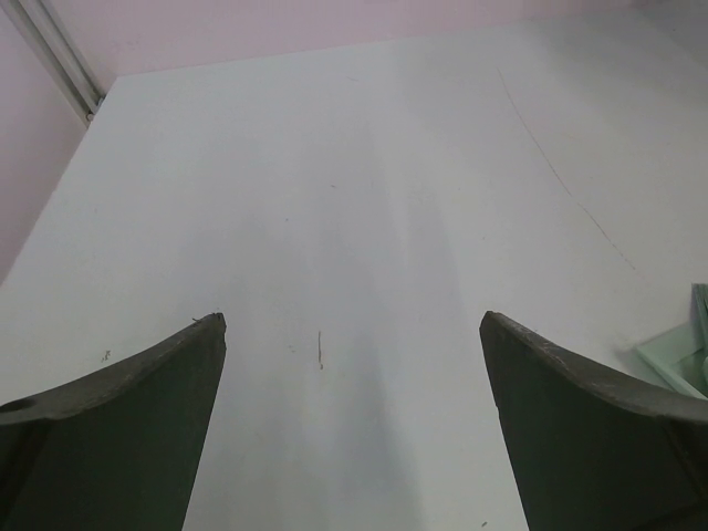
<question>depth of pixel x=581, y=488
a. 4.5 cm
b. 8.0 cm</question>
<answer>b</answer>
<question>checking depth order, pixel x=260, y=157 or pixel x=610, y=299 nearer the camera?
a. pixel x=610, y=299
b. pixel x=260, y=157</question>
<answer>a</answer>
<question>Is pixel x=155, y=422 located more distant from the camera compared to pixel x=151, y=314?
a. Yes
b. No</question>
<answer>b</answer>
<question>How far away from the viewer does pixel x=38, y=457 sit?
a. 2.9 cm
b. 6.0 cm
c. 26.3 cm
d. 12.6 cm</question>
<answer>b</answer>
<question>From the camera, how far is pixel x=294, y=40?
a. 25.9 cm
b. 48.7 cm</question>
<answer>b</answer>
